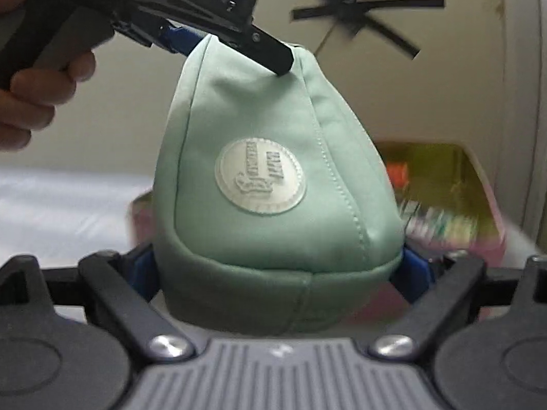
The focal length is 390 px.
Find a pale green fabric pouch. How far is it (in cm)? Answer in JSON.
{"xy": [278, 234], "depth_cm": 10.2}
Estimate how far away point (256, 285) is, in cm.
9.5
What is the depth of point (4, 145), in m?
0.15
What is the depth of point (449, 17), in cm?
49.7
